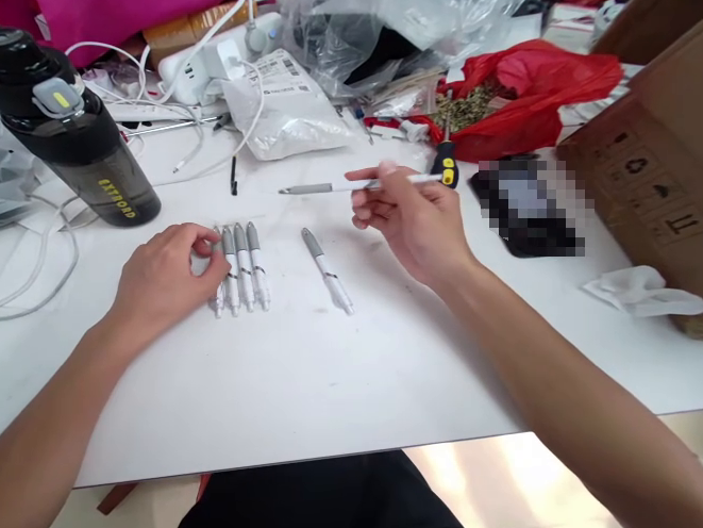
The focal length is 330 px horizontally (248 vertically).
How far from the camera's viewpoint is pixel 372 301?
37.1 centimetres

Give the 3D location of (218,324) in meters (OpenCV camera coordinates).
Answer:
(-0.137, 0.082, 0.318)

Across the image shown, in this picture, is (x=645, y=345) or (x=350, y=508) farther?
(x=645, y=345)

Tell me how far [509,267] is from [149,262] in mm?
410

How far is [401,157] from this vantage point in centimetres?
50.7

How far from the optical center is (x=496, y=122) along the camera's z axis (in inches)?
18.36

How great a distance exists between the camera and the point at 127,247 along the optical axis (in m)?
0.345

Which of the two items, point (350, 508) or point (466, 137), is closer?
point (350, 508)

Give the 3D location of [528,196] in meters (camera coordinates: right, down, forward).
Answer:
(0.209, -0.110, 0.487)

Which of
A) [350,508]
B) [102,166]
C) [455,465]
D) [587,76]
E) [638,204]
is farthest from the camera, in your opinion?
[455,465]

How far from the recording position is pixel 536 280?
45.2 centimetres

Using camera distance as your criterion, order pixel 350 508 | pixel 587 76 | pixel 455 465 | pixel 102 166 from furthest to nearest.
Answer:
1. pixel 455 465
2. pixel 587 76
3. pixel 350 508
4. pixel 102 166

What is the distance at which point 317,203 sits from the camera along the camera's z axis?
1.446 ft

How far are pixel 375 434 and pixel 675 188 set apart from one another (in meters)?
0.452

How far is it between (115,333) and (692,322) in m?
0.575

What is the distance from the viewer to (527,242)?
0.473m

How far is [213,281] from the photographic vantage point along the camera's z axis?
0.310 meters

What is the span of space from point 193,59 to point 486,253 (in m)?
0.528

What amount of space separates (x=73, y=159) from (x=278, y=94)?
294 mm

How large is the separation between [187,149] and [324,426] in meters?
0.483

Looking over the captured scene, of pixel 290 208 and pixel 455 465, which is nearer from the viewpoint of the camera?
pixel 290 208

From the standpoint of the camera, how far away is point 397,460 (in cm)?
39.1

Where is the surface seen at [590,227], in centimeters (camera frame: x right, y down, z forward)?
(29.2, -6.0, 51.7)
